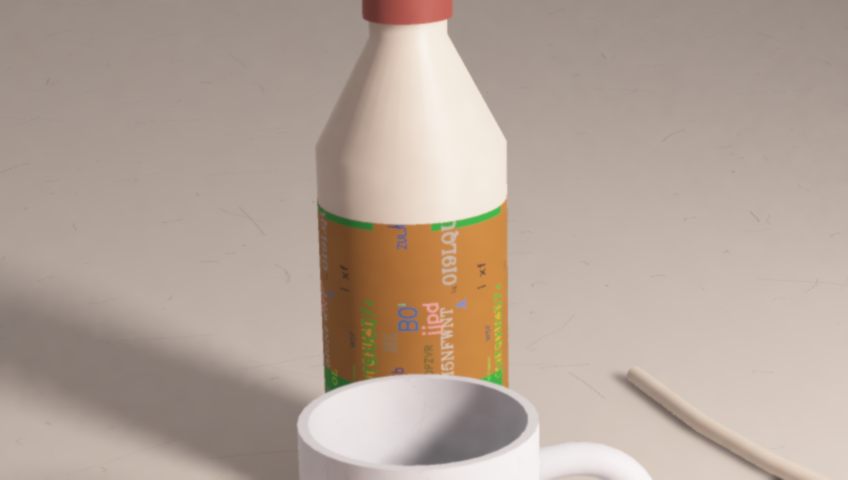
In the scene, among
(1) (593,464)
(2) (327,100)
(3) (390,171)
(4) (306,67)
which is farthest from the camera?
(4) (306,67)

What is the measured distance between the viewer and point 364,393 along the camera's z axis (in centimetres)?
56.4

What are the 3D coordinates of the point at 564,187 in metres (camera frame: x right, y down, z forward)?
(0.077, -0.029, 1.049)

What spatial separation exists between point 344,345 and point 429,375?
8.0 cm

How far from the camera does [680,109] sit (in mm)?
1210

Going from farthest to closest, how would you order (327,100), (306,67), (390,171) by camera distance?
(306,67) → (327,100) → (390,171)

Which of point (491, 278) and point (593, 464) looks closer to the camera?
point (593, 464)

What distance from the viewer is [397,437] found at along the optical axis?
57.3 centimetres

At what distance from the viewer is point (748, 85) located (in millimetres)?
1268

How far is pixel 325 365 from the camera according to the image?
0.66m

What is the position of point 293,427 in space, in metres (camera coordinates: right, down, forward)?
(-0.051, 0.073, 0.743)

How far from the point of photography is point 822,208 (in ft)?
3.29

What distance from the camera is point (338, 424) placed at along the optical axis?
560mm

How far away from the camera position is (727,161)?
109.2cm

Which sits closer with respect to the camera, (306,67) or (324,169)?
(324,169)

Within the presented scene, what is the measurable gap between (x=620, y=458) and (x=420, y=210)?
119 millimetres

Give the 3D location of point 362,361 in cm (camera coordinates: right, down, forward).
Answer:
(-2.1, 4.1, 64.0)

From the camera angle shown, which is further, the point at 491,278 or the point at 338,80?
the point at 338,80

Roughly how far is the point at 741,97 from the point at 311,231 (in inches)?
14.81

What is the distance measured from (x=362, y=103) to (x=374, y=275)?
57 millimetres

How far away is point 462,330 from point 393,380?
0.239ft

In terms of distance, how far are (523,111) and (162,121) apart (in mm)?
229

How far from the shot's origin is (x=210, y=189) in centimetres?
106.1
